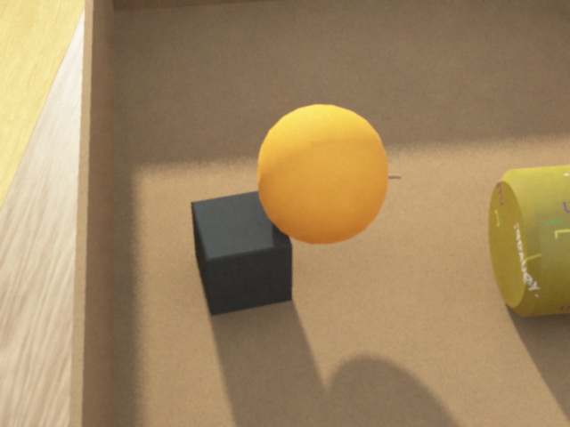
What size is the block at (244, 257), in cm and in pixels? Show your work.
Real size ≈ 7.0 cm
Opposite edges: (233, 195), (254, 306)
Apparent size = sqrt((254 - 233)^2 + (306 - 195)^2) = 113 px
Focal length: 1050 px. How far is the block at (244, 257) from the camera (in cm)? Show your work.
Distance from the camera = focal length * real size / apparent size = 1050 * 7.0 / 113 = 65.0 cm
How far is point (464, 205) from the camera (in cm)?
70.9
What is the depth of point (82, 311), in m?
0.49
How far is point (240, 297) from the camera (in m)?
0.63
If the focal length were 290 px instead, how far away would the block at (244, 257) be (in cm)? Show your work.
Distance from the camera = focal length * real size / apparent size = 290 * 7.0 / 113 = 18.0 cm
